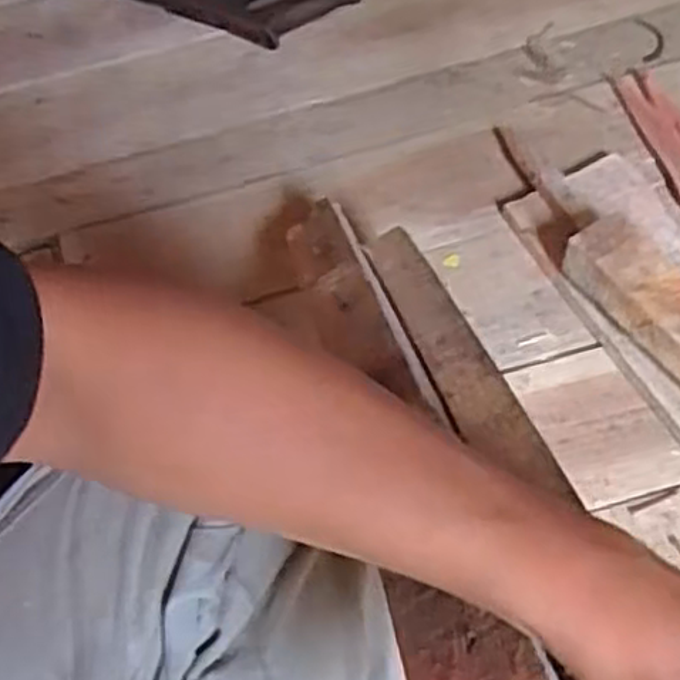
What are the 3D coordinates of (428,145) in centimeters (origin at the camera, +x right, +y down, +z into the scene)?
(8.2, -17.9, 89.8)

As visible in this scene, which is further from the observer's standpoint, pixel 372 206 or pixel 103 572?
pixel 372 206

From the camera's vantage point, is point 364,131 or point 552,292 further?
point 364,131

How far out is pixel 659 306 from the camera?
2.271 feet

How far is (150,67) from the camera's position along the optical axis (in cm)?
97.8

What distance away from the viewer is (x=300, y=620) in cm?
46.6

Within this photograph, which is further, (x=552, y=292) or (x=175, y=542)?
(x=552, y=292)

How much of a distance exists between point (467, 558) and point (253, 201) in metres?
0.616

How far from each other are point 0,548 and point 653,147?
0.657 meters

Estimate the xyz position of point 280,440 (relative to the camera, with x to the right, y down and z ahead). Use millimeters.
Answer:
(-19, 32, 296)

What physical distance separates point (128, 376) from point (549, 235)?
0.563 metres

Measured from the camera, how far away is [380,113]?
3.057ft

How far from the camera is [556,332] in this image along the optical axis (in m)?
0.770

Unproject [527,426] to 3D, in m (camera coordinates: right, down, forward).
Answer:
(0.089, 0.042, 0.445)

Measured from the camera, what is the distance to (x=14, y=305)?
0.294 m

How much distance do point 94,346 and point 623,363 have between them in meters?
0.533

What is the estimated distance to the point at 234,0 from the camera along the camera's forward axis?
0.989 metres

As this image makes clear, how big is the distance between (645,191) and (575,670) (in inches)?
24.70

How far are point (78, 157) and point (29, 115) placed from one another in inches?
2.77

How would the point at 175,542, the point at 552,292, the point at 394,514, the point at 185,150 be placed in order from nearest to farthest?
the point at 394,514
the point at 175,542
the point at 552,292
the point at 185,150

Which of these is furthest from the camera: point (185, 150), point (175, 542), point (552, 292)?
point (185, 150)

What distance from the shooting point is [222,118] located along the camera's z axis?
0.945 m

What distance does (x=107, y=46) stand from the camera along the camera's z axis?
0.991 meters
